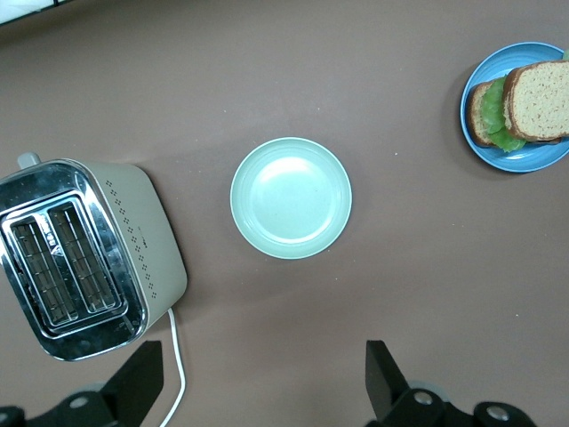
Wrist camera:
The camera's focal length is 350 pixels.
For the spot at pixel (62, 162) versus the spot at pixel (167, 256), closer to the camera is the spot at pixel (62, 162).
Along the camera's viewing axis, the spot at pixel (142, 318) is 433mm out.
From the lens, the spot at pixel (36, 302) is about 427mm away.
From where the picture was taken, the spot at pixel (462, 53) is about 553mm away.
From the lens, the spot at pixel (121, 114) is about 580mm away.
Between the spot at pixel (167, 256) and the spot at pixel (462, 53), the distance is 572mm.
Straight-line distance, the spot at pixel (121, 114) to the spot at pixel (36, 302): 321mm.
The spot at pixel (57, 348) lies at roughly 433mm from the camera.
